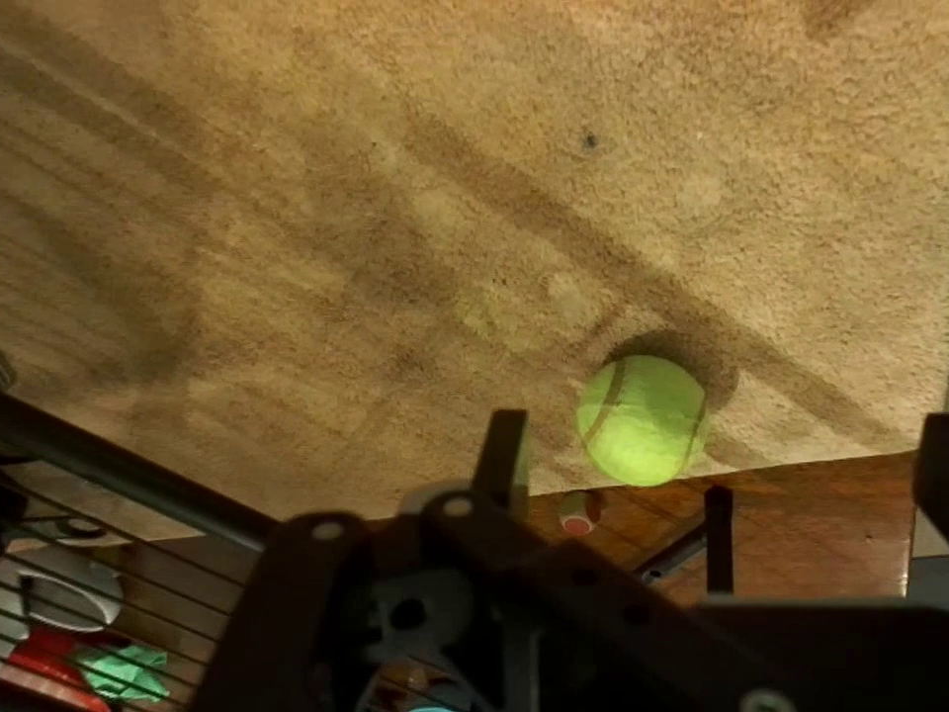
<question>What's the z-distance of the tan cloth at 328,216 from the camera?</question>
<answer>around 333 mm</answer>
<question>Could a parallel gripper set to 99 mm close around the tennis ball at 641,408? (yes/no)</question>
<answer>yes</answer>
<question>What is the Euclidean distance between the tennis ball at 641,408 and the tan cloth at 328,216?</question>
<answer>around 168 mm</answer>
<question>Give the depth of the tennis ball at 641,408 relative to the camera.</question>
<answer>around 323 mm</answer>
